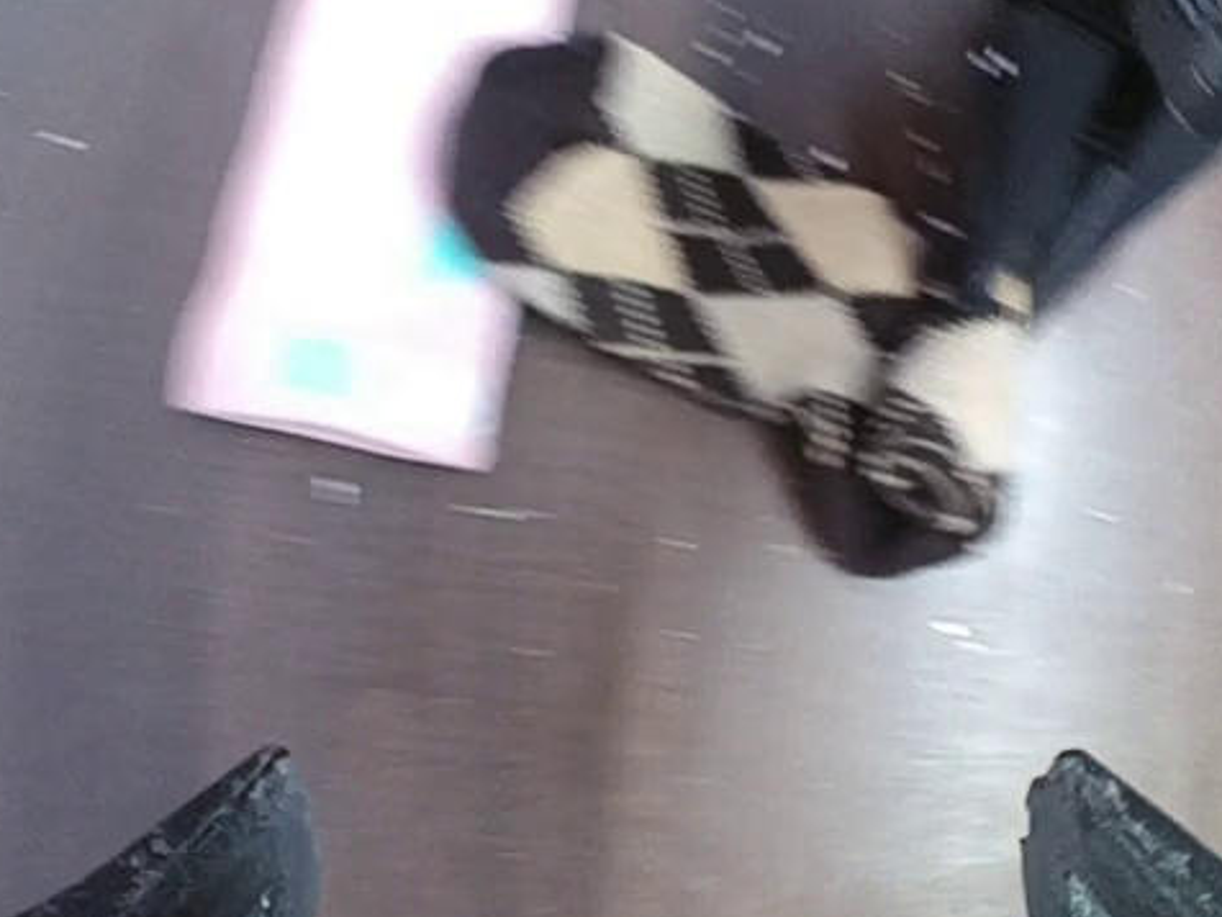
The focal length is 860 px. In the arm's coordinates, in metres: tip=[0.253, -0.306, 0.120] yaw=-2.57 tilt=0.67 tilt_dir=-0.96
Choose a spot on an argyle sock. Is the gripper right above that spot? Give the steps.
Argyle sock: pixel (625, 204)
Where the gripper would land: (685, 690)
Offset right in the picture ~ -0.015 m
Offset up in the picture ~ 0.118 m
Picture right, in the arm's axes = (cos(yaw), sin(yaw)) = (cos(-2.57), sin(-2.57)) = (-0.841, -0.541)
Picture up, in the arm's axes = (-sin(yaw), cos(yaw)) = (0.541, -0.841)
Move = offset right * picture right + offset up * picture up = -0.015 * (-0.841, -0.541) + 0.118 * (0.541, -0.841) = (0.076, -0.091) m
Goal = tip + move = (0.253, -0.306) + (0.076, -0.091) = (0.329, -0.397) m
Length of the move = sqrt(0.076**2 + (-0.091)**2) = 0.119 m
Lined up (within 0.02 m)? 0.119 >= 0.02, so no
